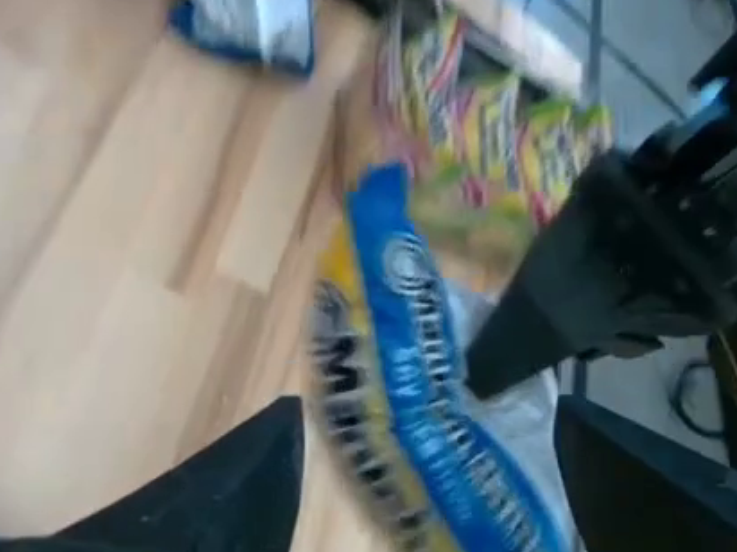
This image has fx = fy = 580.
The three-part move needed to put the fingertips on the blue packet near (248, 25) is 0.106 m to the left, 0.106 m up and 0.368 m forward.
